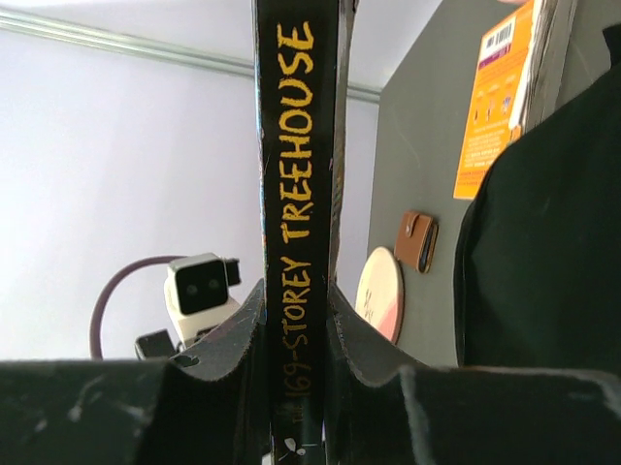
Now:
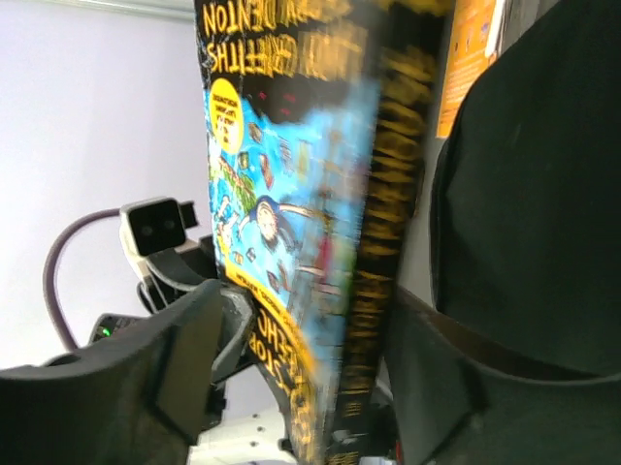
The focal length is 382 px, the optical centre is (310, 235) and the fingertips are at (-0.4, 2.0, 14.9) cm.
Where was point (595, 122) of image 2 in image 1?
out of view
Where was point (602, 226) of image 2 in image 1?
out of view
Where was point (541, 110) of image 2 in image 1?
[574, 186]
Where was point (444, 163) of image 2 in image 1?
[470, 226]
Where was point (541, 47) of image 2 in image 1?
[573, 128]
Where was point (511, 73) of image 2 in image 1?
[540, 146]
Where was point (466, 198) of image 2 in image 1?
[492, 262]
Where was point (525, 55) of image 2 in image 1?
[555, 132]
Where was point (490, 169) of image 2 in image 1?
[519, 236]
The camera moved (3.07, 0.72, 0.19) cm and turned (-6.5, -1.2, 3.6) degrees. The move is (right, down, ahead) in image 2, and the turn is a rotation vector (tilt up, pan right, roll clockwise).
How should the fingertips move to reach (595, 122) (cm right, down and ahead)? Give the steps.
In image 1: out of view, so can't triangulate
Estimated depth: about 20.0 cm
Right of the camera: about 15.2 cm
Down from the camera: about -6.0 cm
From the fingertips = (right, down, depth) - fingertips = (15.2, -6.0, 20.0) - (-0.4, 2.0, 14.9) = (15.6, -8.0, 5.1) cm
Would closing now pinch that exact spot? no
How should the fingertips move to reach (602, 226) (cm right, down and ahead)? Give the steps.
In image 1: out of view, so can't triangulate
Estimated depth: about 20.0 cm
Right of the camera: about 15.5 cm
Down from the camera: about -0.5 cm
From the fingertips = (right, down, depth) - fingertips = (15.5, -0.5, 20.0) - (-0.4, 2.0, 14.9) = (15.9, -2.5, 5.1) cm
Would closing now pinch that exact spot? no
